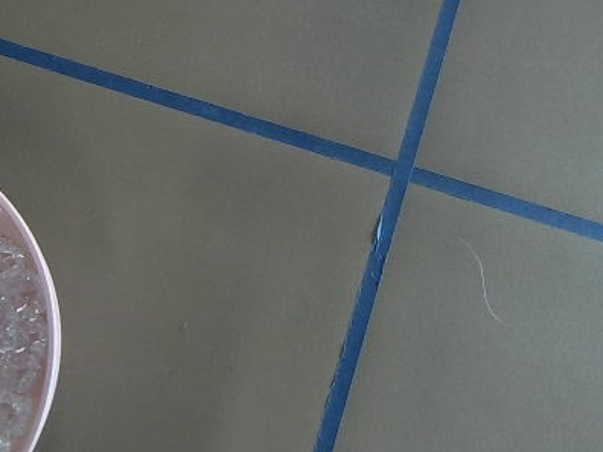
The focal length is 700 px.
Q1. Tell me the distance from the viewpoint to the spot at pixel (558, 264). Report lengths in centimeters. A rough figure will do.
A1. 42

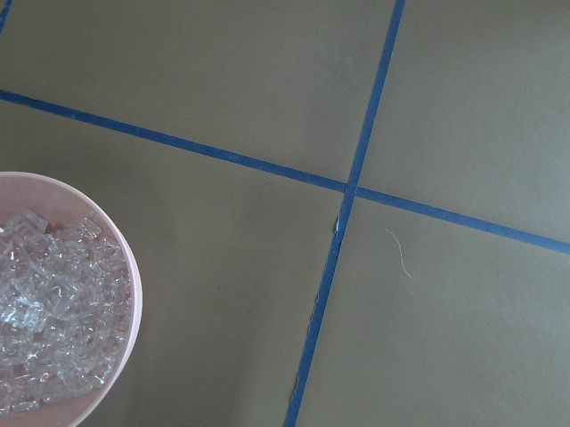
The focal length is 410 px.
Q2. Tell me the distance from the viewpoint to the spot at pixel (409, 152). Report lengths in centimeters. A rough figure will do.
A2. 41

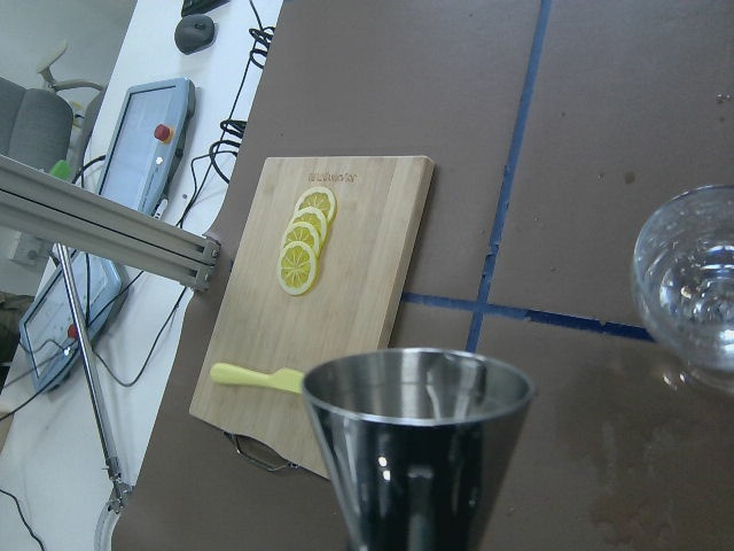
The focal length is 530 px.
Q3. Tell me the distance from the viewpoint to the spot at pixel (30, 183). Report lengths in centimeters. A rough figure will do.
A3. 51

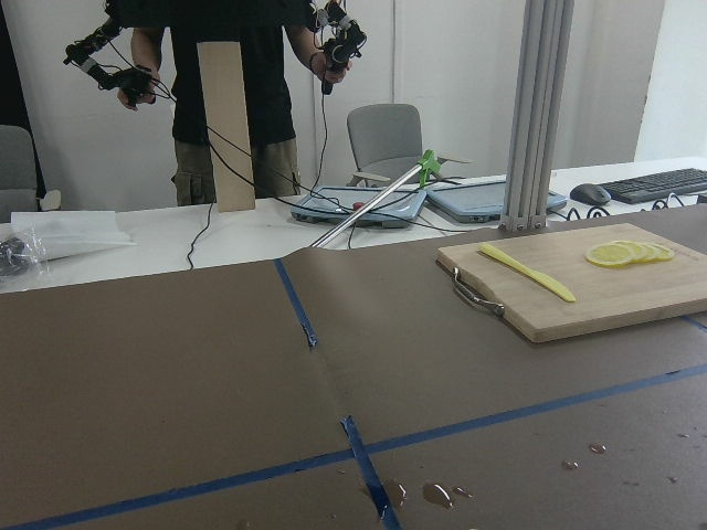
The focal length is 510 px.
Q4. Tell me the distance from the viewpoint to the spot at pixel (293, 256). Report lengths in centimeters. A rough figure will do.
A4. 74

